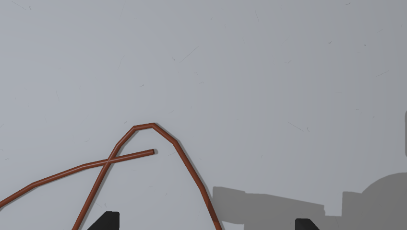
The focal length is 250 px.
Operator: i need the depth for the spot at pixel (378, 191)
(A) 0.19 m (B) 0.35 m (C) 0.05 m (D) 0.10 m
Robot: A
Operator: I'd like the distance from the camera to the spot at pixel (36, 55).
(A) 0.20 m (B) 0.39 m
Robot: A
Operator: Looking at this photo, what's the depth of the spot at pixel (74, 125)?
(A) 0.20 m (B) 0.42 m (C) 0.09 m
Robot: A
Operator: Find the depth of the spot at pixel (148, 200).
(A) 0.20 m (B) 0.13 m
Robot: A
